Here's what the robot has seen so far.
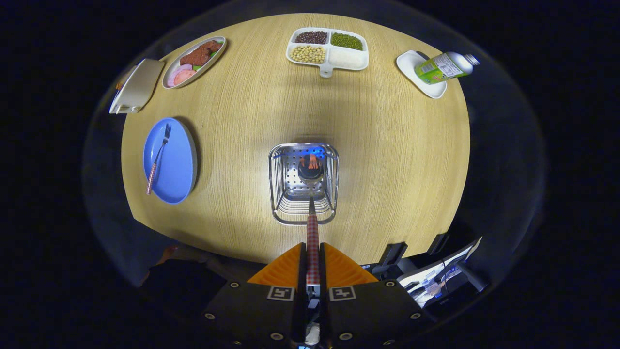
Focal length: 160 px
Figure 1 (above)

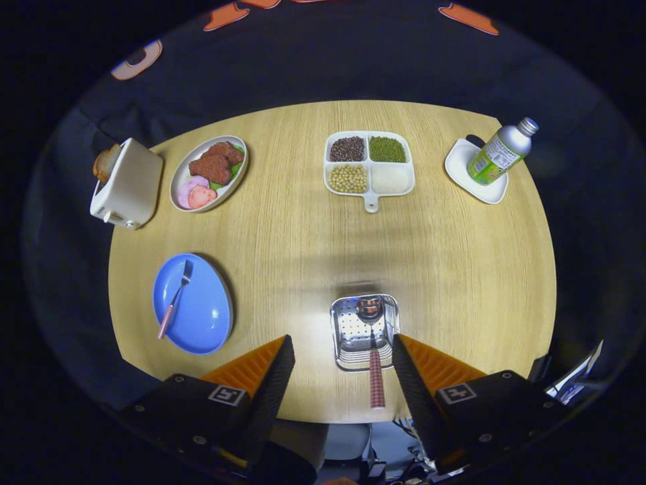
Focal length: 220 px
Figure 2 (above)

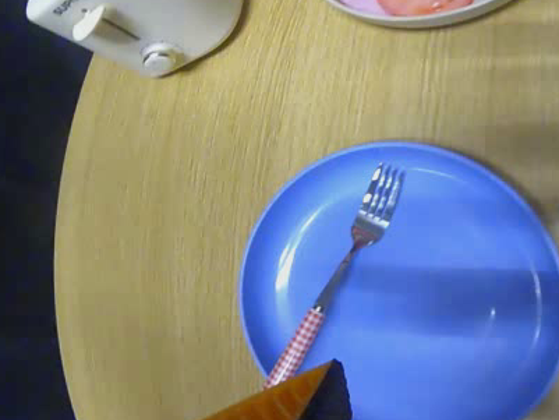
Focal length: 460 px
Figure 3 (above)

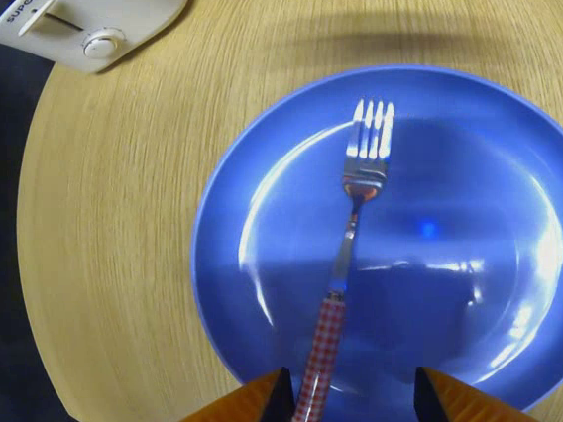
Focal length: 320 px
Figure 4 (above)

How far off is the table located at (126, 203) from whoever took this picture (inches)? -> 8.8
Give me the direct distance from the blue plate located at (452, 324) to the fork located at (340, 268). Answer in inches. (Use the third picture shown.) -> 3.1
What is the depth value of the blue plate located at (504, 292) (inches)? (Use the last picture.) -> 5.0
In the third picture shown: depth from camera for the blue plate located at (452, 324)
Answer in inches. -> 9.7
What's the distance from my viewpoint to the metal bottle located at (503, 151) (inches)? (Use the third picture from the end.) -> 8.2
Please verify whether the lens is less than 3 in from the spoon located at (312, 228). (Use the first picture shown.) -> No.
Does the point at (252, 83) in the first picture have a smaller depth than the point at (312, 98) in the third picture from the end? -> Yes.
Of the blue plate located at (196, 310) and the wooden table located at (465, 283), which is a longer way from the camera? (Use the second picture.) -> blue plate
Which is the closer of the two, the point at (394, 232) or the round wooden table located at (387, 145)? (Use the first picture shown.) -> round wooden table located at (387, 145)
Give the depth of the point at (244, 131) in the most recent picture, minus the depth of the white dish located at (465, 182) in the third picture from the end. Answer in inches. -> -6.7
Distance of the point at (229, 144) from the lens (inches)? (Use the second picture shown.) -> 16.0
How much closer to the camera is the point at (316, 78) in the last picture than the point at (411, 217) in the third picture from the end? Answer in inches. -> 5.7
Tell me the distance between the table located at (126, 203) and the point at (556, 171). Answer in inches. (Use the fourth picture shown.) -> 10.5
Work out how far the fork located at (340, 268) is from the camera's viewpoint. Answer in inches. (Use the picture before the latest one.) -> 11.1
